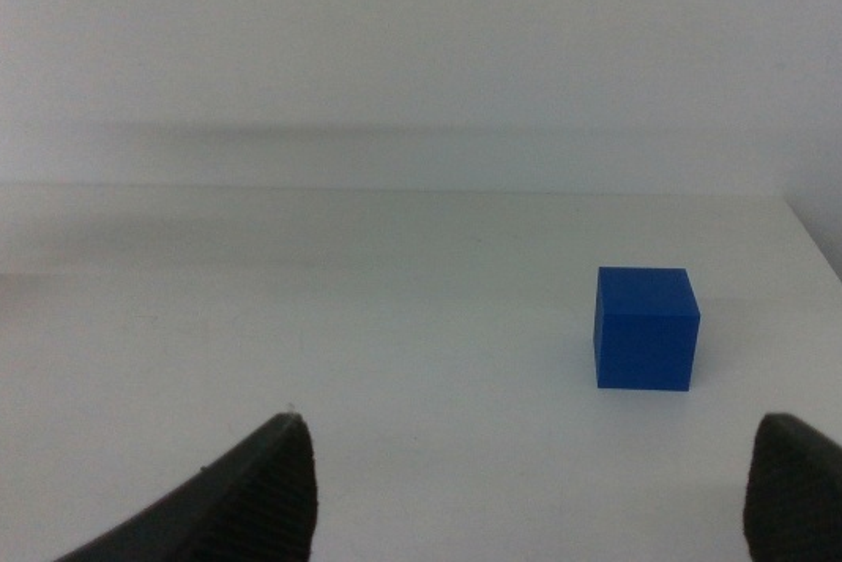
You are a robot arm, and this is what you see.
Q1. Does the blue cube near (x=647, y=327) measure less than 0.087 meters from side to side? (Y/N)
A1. Y

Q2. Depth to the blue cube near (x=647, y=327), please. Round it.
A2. 37 centimeters

